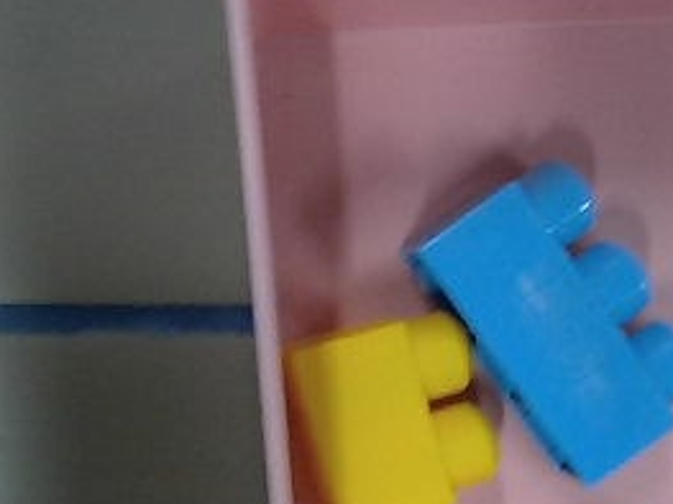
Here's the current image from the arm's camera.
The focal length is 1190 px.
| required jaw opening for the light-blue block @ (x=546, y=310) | 0.059 m |
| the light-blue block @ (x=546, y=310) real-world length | 0.094 m |
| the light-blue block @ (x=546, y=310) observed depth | 0.373 m |
